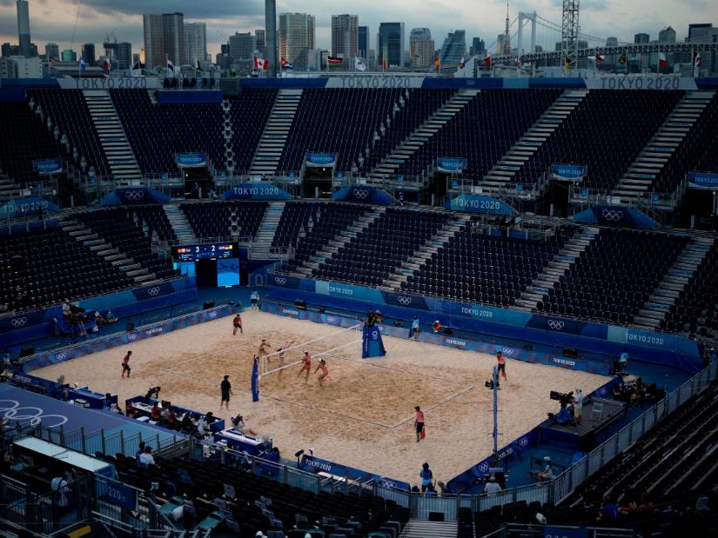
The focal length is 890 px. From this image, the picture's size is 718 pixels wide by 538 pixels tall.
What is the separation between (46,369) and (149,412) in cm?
913

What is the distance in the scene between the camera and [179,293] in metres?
50.4

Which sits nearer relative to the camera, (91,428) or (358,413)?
(91,428)

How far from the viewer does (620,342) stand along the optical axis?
40947 mm

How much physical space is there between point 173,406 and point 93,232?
925 inches

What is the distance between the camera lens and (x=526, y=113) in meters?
61.1

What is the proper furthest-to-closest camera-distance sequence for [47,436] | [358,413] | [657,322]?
[657,322]
[358,413]
[47,436]

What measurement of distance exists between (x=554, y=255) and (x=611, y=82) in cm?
1804

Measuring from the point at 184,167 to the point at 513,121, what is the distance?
22.7 meters

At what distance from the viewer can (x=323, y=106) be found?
6777cm

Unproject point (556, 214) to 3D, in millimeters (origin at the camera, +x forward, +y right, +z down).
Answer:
(53950, 11897, -3304)

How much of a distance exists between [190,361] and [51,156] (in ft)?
84.1

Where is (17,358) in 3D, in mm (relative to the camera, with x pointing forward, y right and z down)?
(39221, -15133, 3976)

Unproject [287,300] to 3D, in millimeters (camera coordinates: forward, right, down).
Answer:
(50769, -4074, 1787)

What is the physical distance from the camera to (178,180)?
198 feet

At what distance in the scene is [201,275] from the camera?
54.9 m

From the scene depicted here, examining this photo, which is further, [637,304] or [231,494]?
[637,304]

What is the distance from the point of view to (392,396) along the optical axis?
35.3m

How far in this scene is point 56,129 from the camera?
201 ft

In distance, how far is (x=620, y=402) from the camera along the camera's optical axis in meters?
33.1

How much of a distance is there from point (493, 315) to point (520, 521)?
24581mm

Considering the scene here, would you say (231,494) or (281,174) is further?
(281,174)

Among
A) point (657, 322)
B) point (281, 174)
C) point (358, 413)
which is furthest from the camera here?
point (281, 174)
